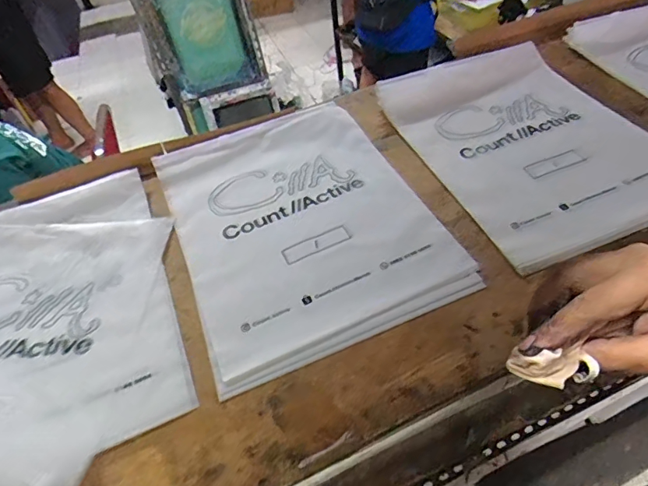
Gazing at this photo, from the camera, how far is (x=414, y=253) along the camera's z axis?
0.477m

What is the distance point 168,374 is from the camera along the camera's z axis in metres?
0.419

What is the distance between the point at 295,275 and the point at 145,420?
0.189 meters

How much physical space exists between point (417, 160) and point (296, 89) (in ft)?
7.715

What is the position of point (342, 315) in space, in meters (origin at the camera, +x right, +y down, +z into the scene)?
(0.018, 0.070, 0.440)

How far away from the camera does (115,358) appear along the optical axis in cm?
43.9

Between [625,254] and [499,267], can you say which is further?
[499,267]

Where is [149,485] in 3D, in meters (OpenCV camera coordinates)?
(-0.134, 0.188, 0.360)

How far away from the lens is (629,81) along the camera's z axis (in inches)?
25.96

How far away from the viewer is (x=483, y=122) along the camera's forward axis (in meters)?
0.609

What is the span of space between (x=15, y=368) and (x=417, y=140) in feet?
1.653

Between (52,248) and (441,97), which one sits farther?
(441,97)

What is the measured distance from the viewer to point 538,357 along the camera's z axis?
27.4 centimetres

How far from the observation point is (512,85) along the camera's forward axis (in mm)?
655

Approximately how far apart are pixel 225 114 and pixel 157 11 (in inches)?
20.92

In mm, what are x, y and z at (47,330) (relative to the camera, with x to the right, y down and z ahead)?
(-274, 87, 470)

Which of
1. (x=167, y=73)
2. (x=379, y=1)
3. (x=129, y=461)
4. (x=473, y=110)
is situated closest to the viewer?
(x=129, y=461)

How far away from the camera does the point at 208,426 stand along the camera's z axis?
0.386 meters

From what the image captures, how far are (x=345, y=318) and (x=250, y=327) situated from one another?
93mm

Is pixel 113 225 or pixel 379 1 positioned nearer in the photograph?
pixel 113 225

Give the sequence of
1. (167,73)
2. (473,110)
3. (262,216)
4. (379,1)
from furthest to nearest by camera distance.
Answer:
(167,73)
(379,1)
(473,110)
(262,216)

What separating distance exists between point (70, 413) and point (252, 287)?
0.188m

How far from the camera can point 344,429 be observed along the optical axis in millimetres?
368
